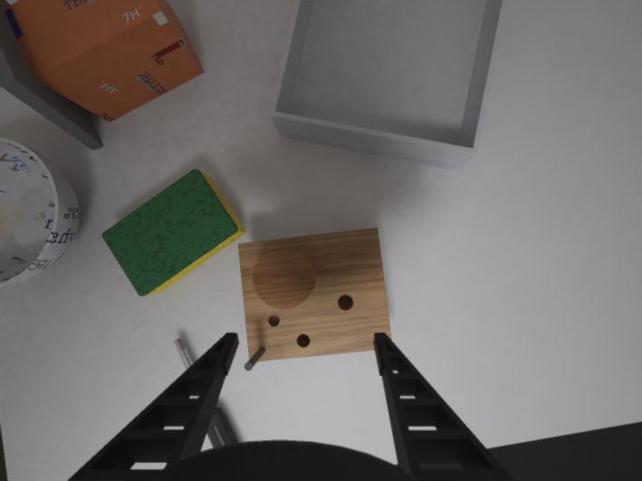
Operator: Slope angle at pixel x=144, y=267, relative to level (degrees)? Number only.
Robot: 0
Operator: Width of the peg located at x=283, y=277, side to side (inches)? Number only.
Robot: 1.8
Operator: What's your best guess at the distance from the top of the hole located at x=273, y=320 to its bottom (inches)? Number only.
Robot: 0.3
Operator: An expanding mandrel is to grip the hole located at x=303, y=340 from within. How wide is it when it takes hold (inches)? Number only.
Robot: 0.4
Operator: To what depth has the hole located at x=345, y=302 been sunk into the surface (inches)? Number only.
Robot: 0.7
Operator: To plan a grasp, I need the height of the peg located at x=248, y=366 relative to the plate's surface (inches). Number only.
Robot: 1.3
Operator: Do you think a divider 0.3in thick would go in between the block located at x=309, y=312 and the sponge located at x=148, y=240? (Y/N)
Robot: Y
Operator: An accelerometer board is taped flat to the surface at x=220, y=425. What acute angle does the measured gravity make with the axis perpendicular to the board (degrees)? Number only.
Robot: 51
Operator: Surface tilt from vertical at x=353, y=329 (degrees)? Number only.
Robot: 90
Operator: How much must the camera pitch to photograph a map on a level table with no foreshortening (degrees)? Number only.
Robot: 5
